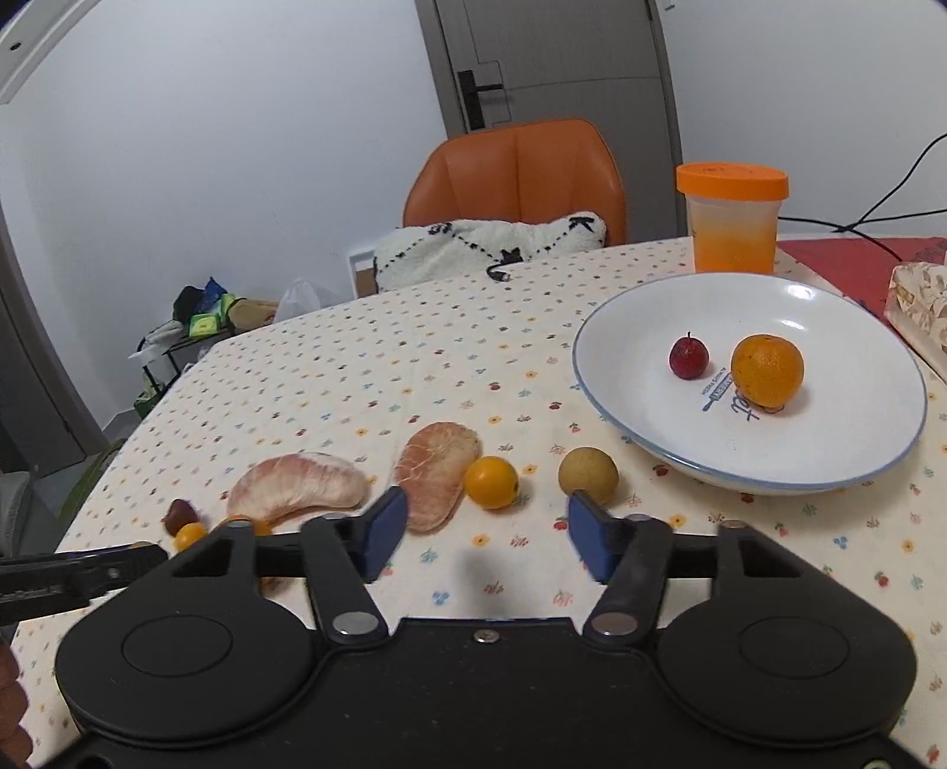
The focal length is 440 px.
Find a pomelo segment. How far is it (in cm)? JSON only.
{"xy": [438, 473], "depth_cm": 21.0}
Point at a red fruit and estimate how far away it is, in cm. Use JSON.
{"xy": [688, 356], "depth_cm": 23.3}
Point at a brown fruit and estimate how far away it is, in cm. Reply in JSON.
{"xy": [587, 471], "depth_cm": 18.4}
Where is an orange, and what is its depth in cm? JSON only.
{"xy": [766, 369], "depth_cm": 18.9}
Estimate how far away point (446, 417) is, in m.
0.268
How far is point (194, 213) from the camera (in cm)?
145.1
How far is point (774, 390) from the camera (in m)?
0.189
